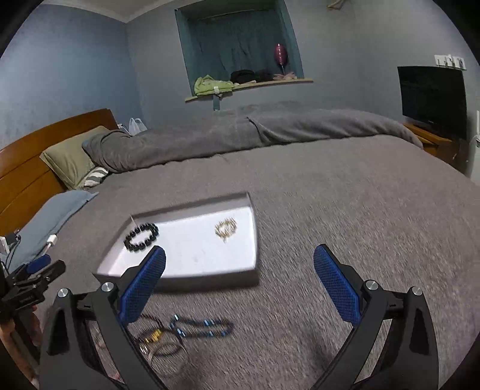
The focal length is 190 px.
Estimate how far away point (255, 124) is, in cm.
74.3
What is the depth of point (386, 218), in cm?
23.8
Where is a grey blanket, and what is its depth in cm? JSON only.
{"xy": [252, 126], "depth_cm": 74.7}
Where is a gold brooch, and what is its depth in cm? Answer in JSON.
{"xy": [225, 228], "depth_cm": 33.2}
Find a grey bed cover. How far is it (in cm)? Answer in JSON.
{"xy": [394, 211], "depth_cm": 24.3}
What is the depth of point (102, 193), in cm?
72.6
